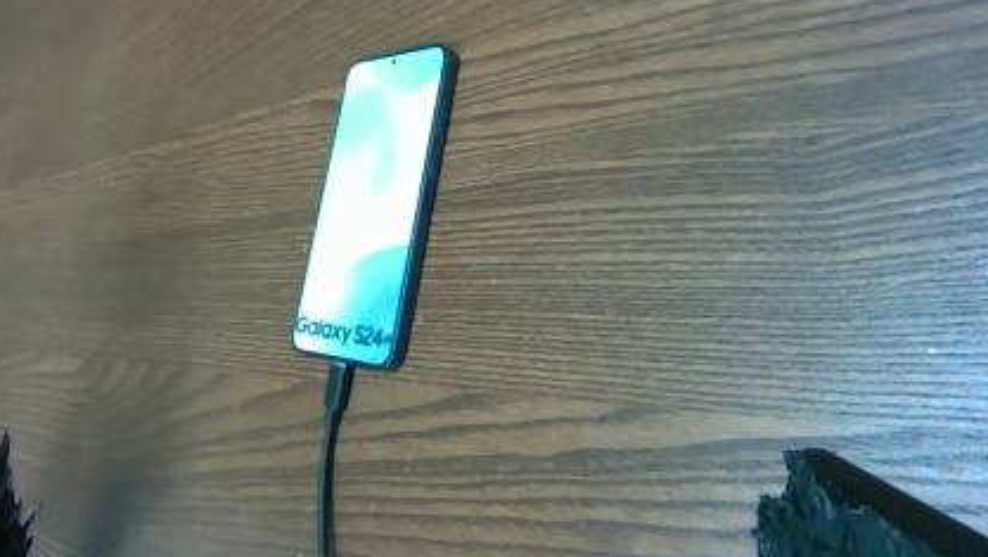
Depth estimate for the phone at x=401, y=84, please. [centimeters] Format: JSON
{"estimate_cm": 38.7}
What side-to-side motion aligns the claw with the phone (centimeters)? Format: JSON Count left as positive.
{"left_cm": 0.8}
